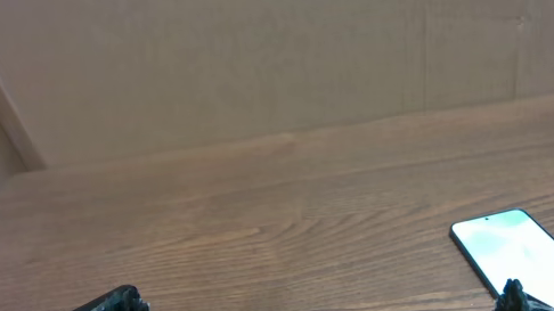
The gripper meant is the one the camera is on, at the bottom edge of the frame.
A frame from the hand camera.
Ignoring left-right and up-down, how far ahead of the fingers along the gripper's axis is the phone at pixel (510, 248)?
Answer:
19 centimeters
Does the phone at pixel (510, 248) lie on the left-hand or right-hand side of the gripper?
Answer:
right
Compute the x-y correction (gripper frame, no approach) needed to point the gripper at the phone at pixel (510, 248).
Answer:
right: 16 centimeters, down: 12 centimeters
